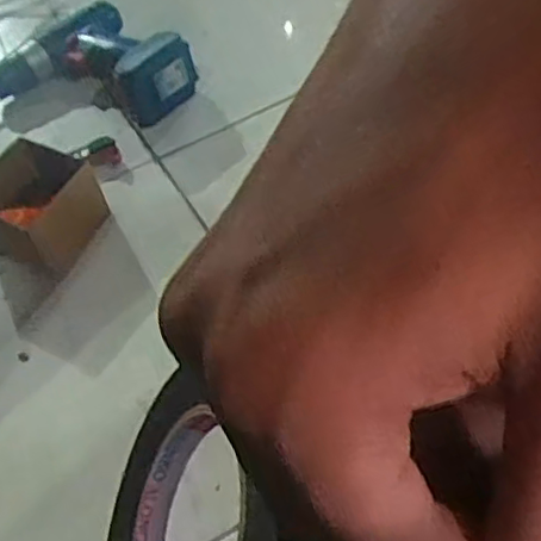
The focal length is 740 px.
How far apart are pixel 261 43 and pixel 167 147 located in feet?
1.377

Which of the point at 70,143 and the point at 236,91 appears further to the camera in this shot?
the point at 236,91

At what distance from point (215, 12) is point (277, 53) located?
0.197 meters

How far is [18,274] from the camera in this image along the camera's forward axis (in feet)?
2.307

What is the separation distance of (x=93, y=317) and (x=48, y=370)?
71 mm

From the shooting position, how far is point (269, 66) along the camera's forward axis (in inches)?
48.23

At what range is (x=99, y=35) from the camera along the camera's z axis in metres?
0.864

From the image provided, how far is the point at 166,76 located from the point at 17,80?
0.603ft

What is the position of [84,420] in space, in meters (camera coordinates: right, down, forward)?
(-0.155, 0.124, 0.618)

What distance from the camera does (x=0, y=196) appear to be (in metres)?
0.724

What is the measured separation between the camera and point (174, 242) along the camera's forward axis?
0.761 meters

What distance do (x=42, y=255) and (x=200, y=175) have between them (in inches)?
8.56

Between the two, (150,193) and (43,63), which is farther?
(43,63)

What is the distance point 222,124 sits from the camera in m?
0.812

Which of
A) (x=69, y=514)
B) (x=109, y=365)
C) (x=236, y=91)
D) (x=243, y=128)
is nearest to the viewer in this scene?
(x=69, y=514)

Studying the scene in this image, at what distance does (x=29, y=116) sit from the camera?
0.872 meters

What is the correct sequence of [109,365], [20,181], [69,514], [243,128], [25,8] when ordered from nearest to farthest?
[69,514], [109,365], [20,181], [243,128], [25,8]

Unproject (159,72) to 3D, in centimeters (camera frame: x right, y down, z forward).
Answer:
(-12.1, -21.6, 81.0)

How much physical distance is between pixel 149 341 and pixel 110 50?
0.380 m

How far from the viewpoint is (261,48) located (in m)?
1.167

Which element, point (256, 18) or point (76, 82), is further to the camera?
point (256, 18)

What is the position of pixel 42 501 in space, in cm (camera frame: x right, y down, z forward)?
(-17.9, 18.1, 58.4)

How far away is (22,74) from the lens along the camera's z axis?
85.8cm
